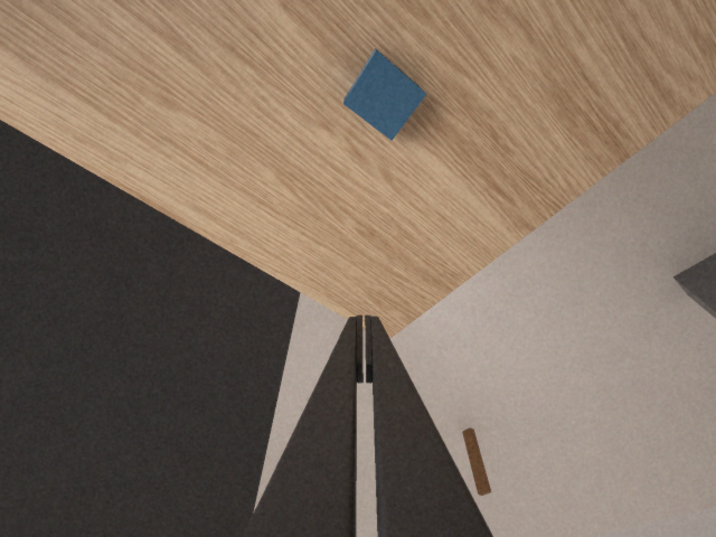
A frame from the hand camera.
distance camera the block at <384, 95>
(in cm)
22.9
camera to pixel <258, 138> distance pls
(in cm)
26.6
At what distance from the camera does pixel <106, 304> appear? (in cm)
52.3
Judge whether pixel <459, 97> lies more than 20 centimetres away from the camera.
Yes.
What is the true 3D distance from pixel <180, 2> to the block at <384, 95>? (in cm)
14.5
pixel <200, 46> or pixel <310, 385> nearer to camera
pixel <200, 46>
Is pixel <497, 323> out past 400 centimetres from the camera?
No.
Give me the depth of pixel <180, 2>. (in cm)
21.5
